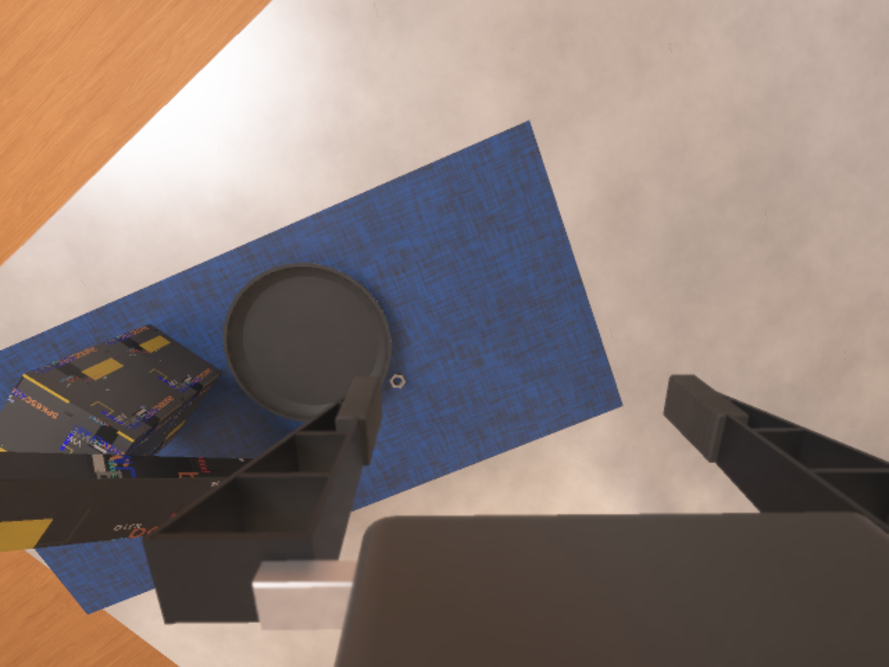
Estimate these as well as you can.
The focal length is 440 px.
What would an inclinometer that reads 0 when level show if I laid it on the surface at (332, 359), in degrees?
0

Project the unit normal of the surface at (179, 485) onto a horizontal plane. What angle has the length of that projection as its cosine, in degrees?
46

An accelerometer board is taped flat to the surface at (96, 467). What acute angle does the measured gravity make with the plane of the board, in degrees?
0

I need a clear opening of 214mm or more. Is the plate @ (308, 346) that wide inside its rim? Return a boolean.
false

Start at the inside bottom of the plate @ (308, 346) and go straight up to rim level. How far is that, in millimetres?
10

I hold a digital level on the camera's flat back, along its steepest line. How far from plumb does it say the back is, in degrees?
75

